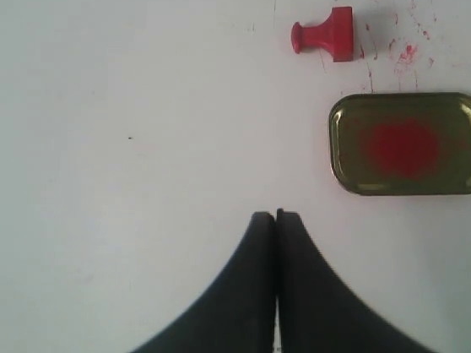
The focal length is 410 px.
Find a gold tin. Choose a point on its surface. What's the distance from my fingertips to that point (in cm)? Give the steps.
Where the fingertips would meet: at (274, 242), depth ~ 12.0 cm
Gold tin: at (420, 143), depth ~ 35.1 cm
Forward = object depth - fingertip depth = 35.1 - 12.0 = 23.1 cm
Right of the fingertips ~ 12.6 cm
Down from the fingertips ~ -2.1 cm
Straight-line distance = sqrt(forward**2 + right**2 + down**2) = sqrt(23.1**2 + 12.6**2 + (-2.1)**2) = 26.4 cm
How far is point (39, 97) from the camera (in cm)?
35.6
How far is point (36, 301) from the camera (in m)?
0.315
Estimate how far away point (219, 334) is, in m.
0.063
